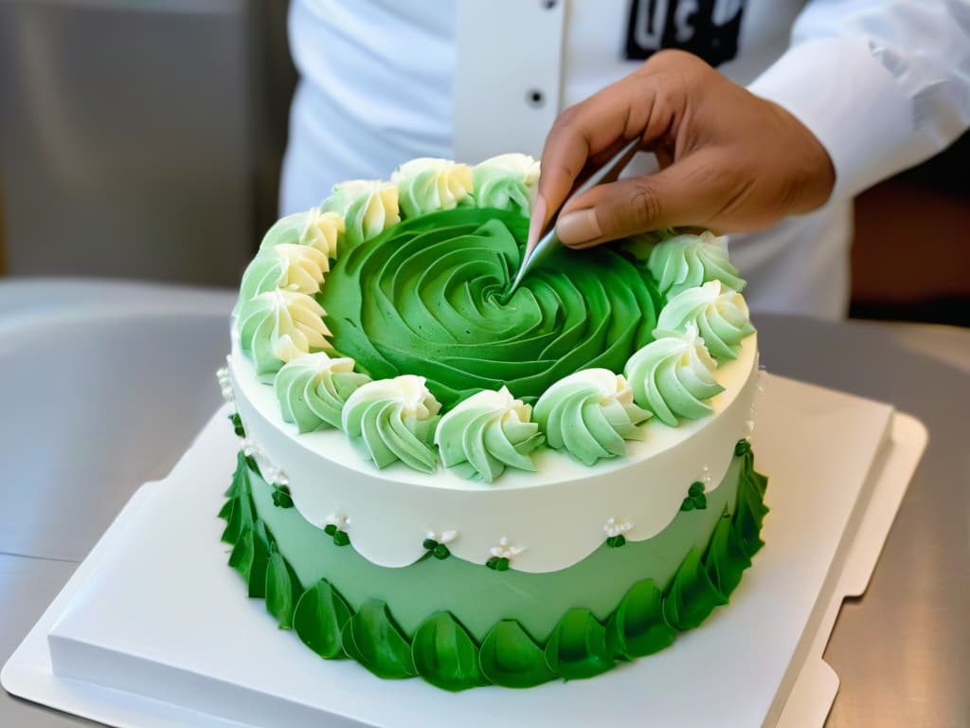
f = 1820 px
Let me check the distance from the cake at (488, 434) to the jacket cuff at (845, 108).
roughly 282 mm
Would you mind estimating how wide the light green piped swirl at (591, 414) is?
roughly 39 mm
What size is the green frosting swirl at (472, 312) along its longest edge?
roughly 132 mm
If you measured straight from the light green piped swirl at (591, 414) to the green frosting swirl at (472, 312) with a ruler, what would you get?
roughly 85 mm
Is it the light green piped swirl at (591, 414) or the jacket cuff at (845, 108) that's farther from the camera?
the jacket cuff
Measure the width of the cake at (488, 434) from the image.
roughly 196 mm
